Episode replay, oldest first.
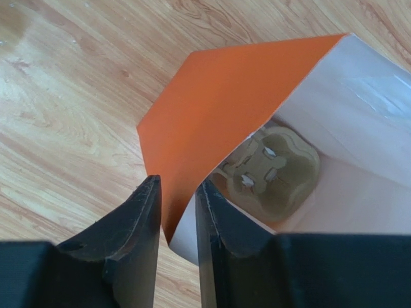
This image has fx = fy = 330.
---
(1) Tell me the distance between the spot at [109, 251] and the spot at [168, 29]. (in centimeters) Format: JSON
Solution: {"estimate_cm": 33.8}
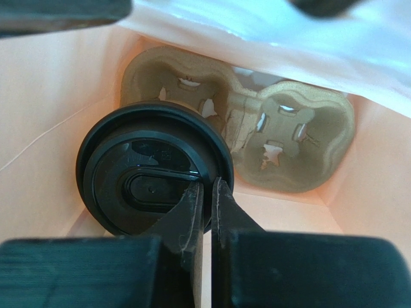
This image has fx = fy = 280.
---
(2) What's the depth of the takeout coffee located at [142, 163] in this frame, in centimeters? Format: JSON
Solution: {"estimate_cm": 14.2}
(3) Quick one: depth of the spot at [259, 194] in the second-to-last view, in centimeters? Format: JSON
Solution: {"estimate_cm": 41.3}
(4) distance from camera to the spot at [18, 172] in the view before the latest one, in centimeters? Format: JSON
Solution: {"estimate_cm": 35.3}
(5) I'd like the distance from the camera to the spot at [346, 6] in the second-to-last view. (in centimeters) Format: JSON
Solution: {"estimate_cm": 41.5}
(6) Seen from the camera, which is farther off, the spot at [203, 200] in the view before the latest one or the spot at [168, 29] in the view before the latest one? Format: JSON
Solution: {"estimate": "spot at [168, 29] in the view before the latest one"}
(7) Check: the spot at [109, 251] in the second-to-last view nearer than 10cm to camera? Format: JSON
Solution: {"estimate": true}
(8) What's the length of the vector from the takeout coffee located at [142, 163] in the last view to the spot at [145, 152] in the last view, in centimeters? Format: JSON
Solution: {"estimate_cm": 0.6}
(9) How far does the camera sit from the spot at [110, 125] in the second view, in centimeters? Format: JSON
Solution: {"estimate_cm": 14.5}
